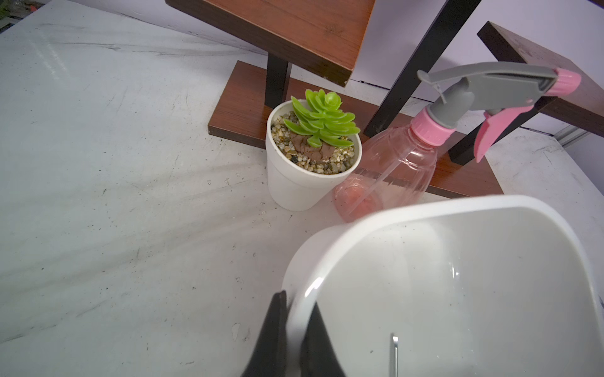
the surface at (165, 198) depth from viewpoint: 21.8 cm.
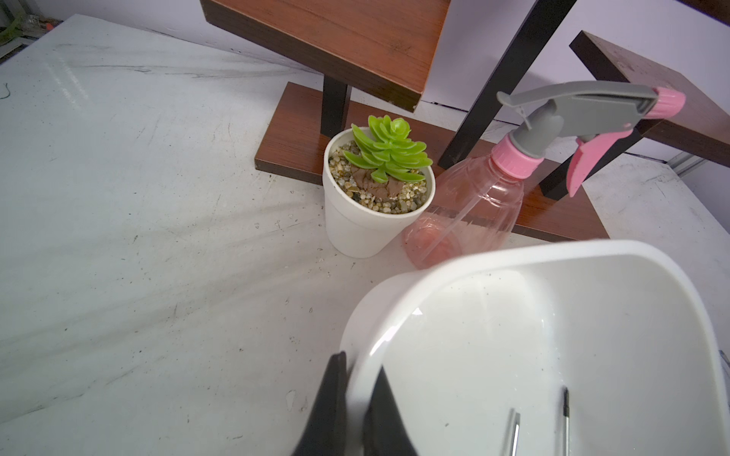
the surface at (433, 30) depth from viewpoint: 18.8 cm.
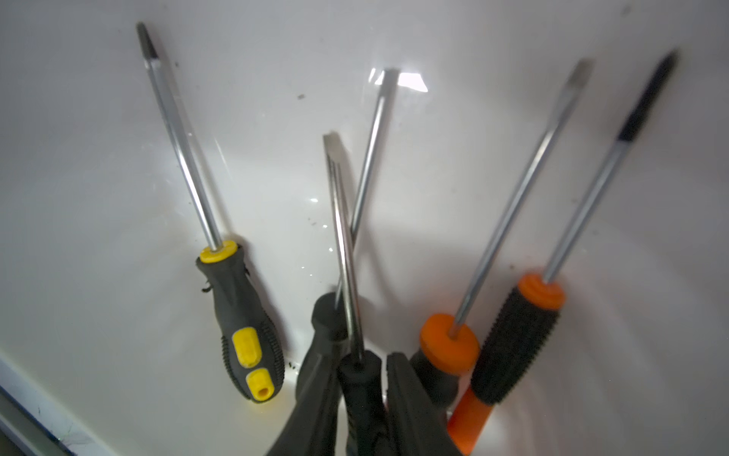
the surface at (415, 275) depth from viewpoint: 9.4 cm.
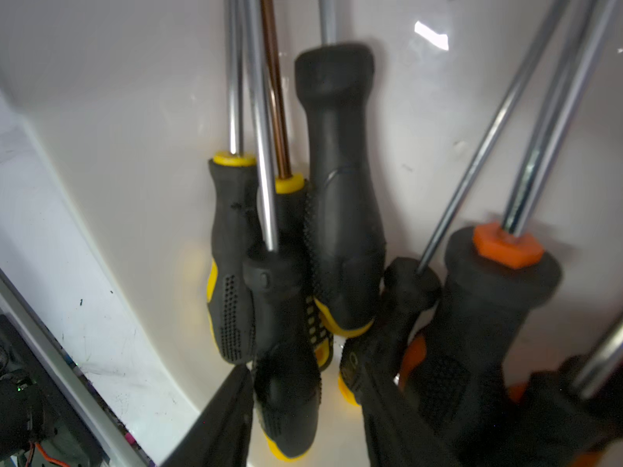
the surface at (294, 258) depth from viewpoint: 8.1 cm.
